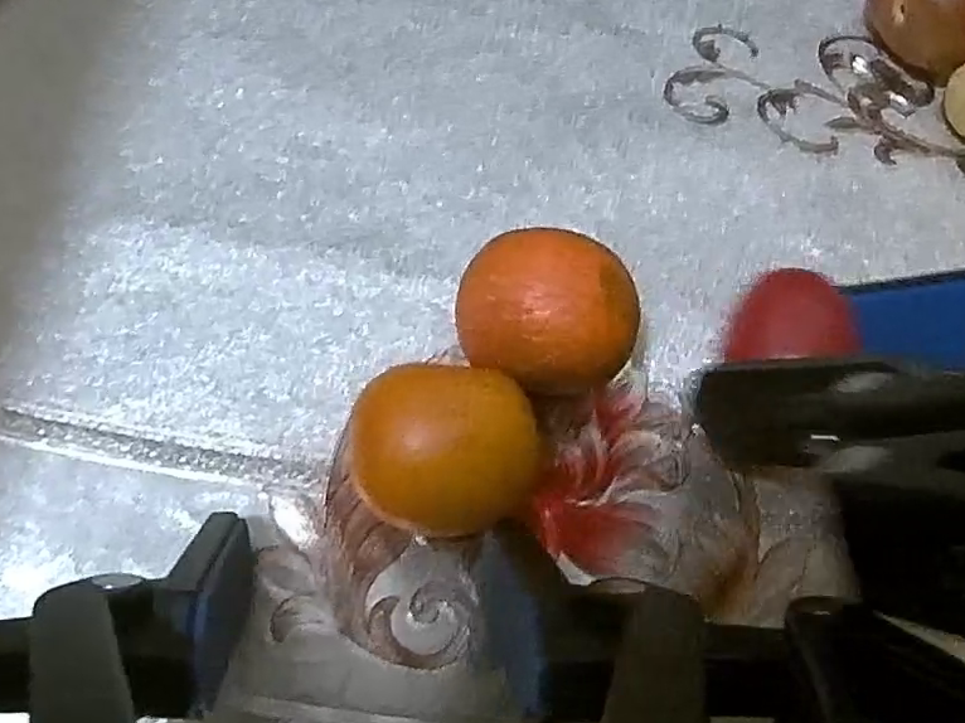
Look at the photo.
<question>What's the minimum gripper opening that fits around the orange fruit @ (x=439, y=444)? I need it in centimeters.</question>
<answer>Around 3.2cm</answer>
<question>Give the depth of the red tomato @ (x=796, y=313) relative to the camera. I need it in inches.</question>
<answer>Around 6.2in</answer>
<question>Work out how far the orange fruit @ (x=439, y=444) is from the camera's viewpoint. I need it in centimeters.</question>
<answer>Around 14.7cm</answer>
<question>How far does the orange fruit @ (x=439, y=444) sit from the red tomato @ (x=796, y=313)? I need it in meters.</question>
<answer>Around 0.070m</answer>
